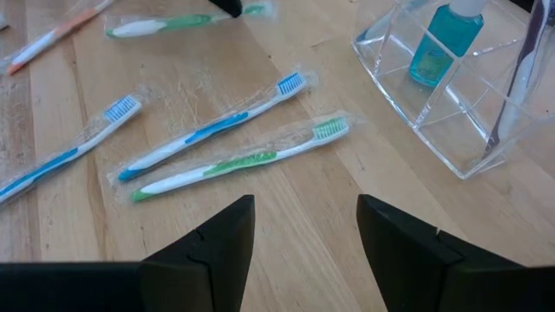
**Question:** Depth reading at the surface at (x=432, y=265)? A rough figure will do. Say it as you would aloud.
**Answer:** six centimetres

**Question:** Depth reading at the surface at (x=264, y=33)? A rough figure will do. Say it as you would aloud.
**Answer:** thirty-two centimetres

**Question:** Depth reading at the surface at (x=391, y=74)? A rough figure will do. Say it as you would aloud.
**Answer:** twenty-eight centimetres

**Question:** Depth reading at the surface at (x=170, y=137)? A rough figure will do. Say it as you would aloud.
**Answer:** twenty-five centimetres

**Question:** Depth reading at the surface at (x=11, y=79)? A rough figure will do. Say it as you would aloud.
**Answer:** twenty-nine centimetres

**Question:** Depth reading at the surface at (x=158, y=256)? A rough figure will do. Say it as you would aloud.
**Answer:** six centimetres

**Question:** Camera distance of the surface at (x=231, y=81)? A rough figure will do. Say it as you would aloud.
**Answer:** twenty-eight centimetres

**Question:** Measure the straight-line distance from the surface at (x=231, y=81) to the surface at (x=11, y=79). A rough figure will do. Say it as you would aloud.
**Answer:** twenty-three centimetres

